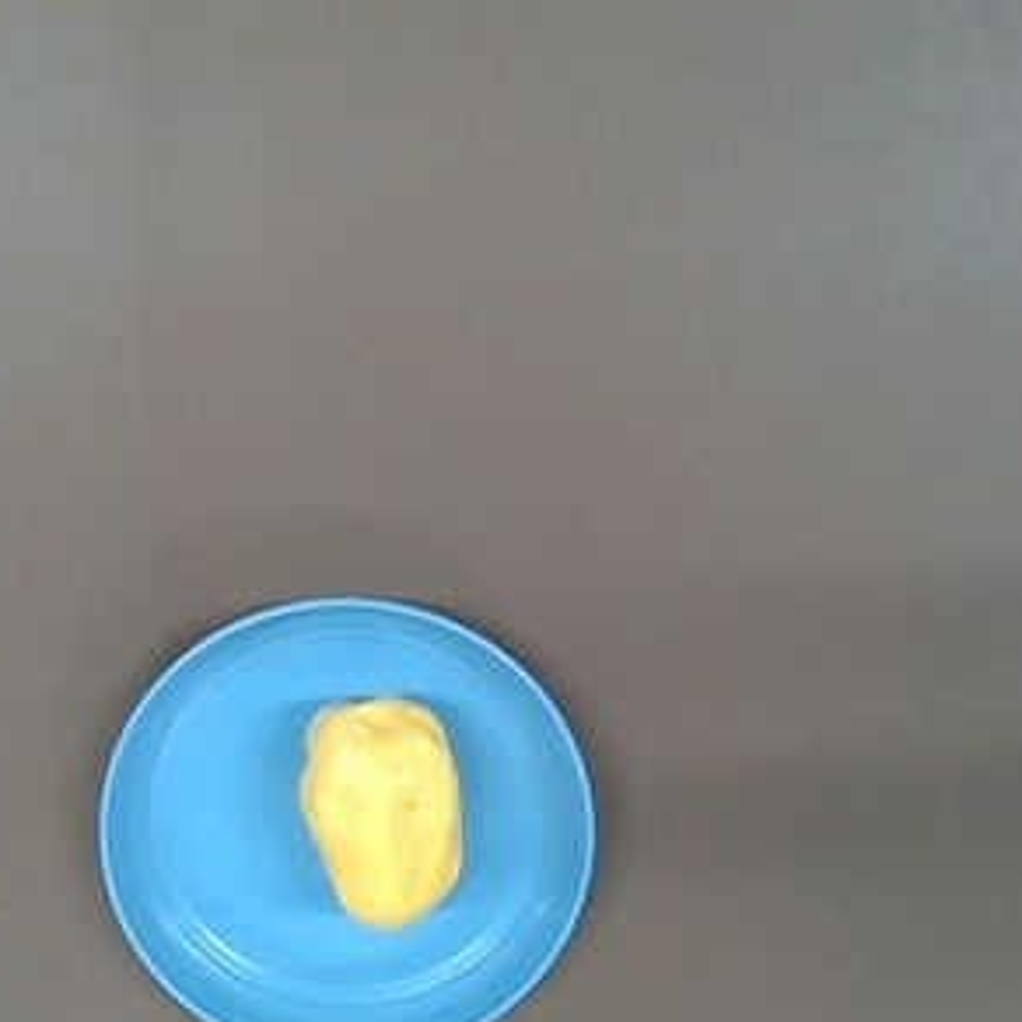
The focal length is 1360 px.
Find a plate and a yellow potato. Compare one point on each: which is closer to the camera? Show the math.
Plate: pixel (218, 887), depth ≈ 56.4 cm
Yellow potato: pixel (383, 799), depth ≈ 50.3 cm
Comparison: 50.3 < 56.4
Closer to the camera: yellow potato
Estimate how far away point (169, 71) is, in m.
0.506
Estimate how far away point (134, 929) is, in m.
0.555
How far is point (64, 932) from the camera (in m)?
0.576
